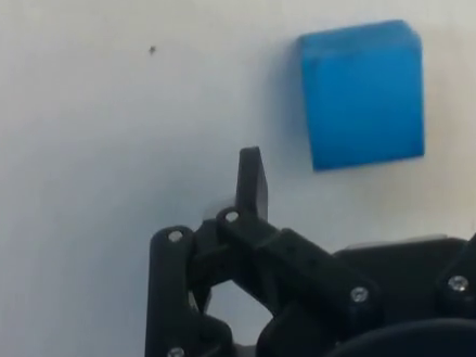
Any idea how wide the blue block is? 5.0 cm
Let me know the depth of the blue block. 27.5 cm
